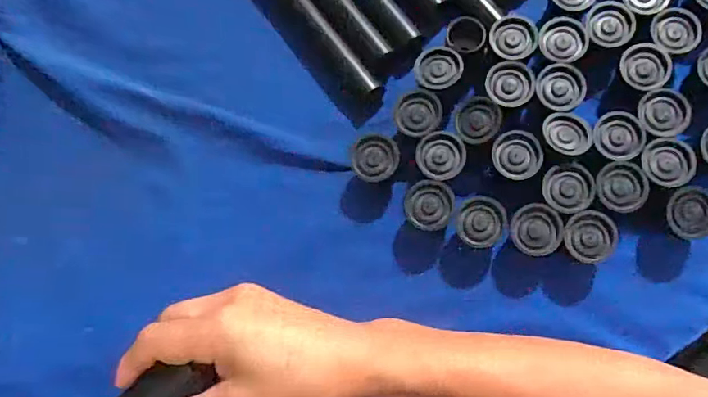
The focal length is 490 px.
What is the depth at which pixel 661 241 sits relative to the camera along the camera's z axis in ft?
1.069

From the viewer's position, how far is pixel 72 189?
43.2 cm

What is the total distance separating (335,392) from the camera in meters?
0.290

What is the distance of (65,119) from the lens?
0.443 m

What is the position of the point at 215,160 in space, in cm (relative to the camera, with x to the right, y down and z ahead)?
(-10.5, -3.0, 41.3)

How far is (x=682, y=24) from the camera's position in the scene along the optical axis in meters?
0.324

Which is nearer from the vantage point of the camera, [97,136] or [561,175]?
[561,175]

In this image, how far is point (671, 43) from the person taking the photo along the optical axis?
0.325 metres

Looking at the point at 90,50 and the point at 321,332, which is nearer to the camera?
the point at 321,332

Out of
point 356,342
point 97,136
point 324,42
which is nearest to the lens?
point 356,342

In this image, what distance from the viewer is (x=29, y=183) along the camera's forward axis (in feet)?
1.441

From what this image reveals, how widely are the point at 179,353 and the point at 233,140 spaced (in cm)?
18.3

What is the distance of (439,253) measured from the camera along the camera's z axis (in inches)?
14.24

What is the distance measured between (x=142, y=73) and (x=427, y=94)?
0.232 m

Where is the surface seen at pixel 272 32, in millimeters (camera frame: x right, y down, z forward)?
(-64, -137, 426)

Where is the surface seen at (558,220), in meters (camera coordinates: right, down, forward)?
(0.140, 0.015, 0.319)

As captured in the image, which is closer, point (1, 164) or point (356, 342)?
point (356, 342)

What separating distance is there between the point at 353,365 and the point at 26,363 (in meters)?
0.279

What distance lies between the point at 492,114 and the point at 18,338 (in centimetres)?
39.6

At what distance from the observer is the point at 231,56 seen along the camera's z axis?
0.430 m

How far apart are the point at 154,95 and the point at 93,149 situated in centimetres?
6.6

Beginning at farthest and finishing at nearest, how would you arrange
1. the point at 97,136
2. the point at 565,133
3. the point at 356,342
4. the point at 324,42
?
the point at 97,136 > the point at 324,42 > the point at 565,133 > the point at 356,342

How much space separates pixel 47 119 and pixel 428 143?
1.030 ft
